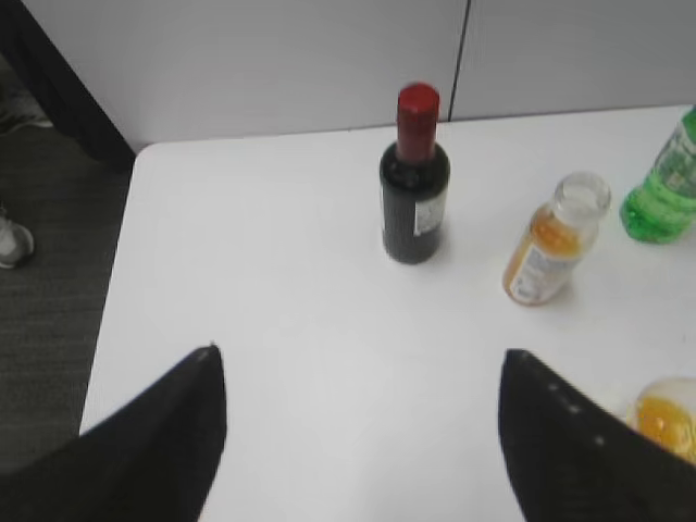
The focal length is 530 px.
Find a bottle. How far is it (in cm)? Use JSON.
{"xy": [414, 165], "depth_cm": 41.5}
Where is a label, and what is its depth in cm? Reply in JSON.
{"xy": [542, 272], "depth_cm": 45.0}
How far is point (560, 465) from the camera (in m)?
0.088
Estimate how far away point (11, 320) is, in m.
1.396
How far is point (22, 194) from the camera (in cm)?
158.4
